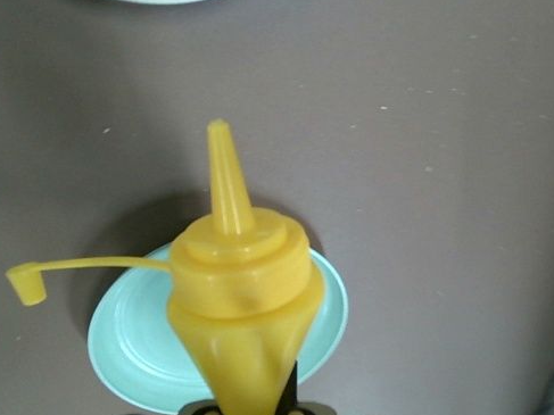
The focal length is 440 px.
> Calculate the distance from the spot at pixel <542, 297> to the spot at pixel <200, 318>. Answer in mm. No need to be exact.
470
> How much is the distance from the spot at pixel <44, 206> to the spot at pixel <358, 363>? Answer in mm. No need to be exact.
329
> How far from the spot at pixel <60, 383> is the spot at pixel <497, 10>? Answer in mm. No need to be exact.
431
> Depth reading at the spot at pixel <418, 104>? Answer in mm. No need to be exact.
309
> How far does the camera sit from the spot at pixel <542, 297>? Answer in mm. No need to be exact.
474
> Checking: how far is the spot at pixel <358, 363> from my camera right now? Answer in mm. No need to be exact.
449
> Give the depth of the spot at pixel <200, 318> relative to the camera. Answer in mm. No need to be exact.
137
